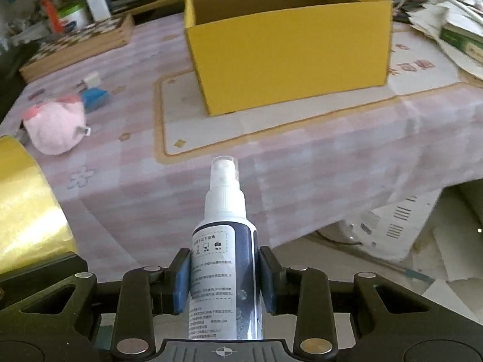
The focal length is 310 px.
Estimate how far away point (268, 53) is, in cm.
32.1
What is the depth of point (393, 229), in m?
0.836
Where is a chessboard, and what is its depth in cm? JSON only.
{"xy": [109, 34], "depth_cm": 61.1}
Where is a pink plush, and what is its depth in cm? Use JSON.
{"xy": [55, 126], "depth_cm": 34.9}
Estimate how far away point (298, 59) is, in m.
0.329
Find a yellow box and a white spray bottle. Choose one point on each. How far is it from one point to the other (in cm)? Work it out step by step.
Yellow box: at (274, 39), depth ≈ 30.9 cm
White spray bottle: at (225, 303), depth ≈ 11.3 cm
Difference in the image plane ≈ 20.3 cm
Depth difference = 30.9 - 11.3 = 19.6 cm
Distance = √(difference in the image plane² + depth difference²) = √(20.3² + 19.6²) = 28.2 cm
